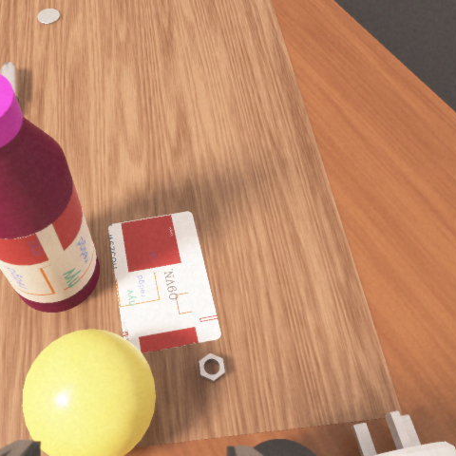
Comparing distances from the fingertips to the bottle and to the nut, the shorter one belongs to the bottle.
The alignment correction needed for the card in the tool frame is 0.5 cm to the right and 3.1 cm up.
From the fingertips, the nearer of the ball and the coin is the ball.
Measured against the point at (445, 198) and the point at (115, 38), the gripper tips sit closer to the point at (445, 198).
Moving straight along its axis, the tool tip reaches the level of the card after 16.3 cm.
